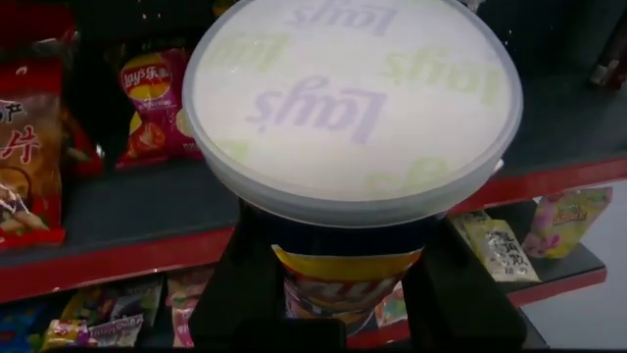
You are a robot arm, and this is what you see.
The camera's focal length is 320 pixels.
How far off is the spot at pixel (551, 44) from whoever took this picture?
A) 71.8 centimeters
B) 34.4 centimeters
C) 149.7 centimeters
A
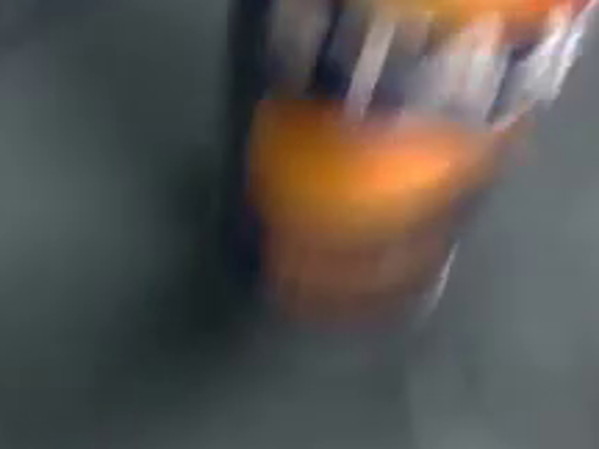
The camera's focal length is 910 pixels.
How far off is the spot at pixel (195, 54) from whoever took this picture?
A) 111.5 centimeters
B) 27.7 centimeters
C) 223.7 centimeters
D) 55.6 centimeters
B
